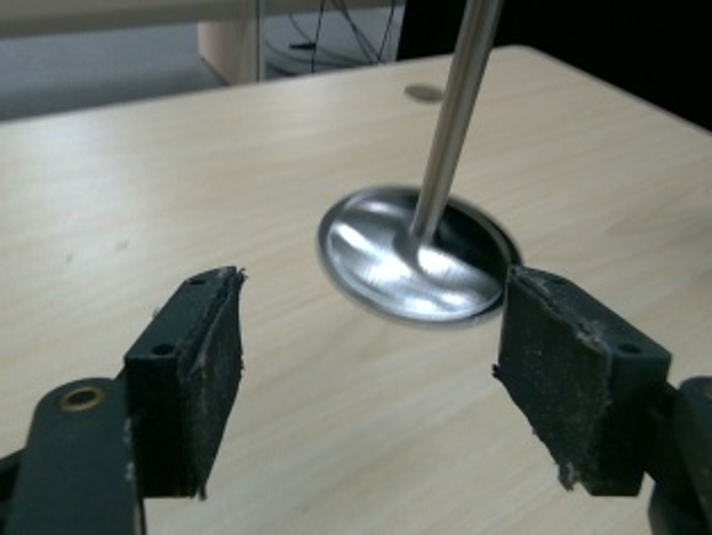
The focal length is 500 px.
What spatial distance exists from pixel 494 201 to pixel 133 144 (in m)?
0.310

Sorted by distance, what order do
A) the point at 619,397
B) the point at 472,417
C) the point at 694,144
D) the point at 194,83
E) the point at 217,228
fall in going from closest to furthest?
the point at 619,397 < the point at 472,417 < the point at 217,228 < the point at 694,144 < the point at 194,83

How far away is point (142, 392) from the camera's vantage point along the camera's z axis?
0.067m

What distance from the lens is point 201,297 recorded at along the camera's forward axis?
0.084 meters

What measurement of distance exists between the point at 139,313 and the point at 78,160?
17.9 cm

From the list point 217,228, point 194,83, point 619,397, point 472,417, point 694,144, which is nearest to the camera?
point 619,397

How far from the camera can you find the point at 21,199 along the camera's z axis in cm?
34.4

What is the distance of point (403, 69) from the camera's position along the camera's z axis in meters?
0.601

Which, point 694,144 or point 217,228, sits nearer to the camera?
point 217,228

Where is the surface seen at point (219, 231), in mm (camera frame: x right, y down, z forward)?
(-97, -26, 347)

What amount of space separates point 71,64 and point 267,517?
2.274m

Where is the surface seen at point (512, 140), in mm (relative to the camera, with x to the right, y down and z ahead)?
(156, -127, 500)

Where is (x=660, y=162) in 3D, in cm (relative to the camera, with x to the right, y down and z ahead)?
(30.2, -10.4, 50.3)

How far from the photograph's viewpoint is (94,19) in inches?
54.03

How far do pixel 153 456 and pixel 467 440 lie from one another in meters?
0.214

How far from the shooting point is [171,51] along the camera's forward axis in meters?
2.150

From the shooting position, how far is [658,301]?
1.153 feet

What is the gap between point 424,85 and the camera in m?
0.571

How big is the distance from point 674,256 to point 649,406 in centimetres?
38.1

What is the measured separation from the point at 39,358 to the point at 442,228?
27.1 centimetres

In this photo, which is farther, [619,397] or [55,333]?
[55,333]

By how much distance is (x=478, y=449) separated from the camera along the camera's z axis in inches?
9.96

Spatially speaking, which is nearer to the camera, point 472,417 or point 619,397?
point 619,397
